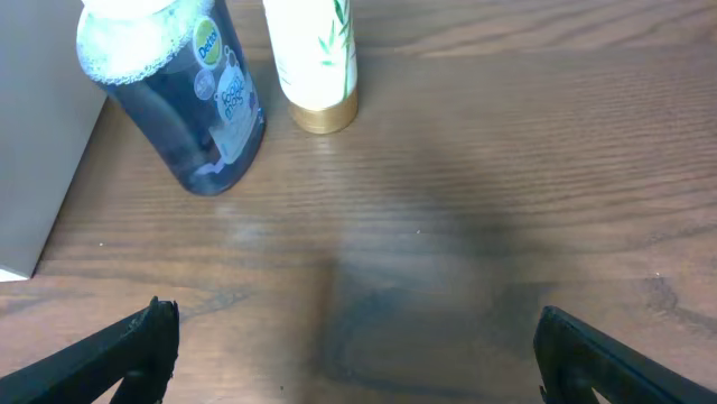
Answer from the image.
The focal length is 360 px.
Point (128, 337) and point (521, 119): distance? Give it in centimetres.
24.4 centimetres

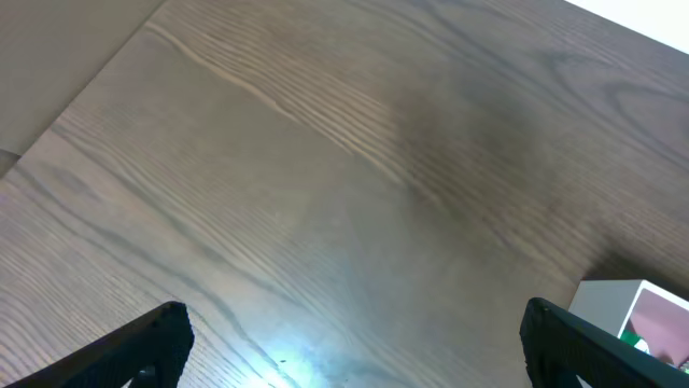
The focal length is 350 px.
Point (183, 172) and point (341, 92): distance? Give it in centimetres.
22.9 centimetres

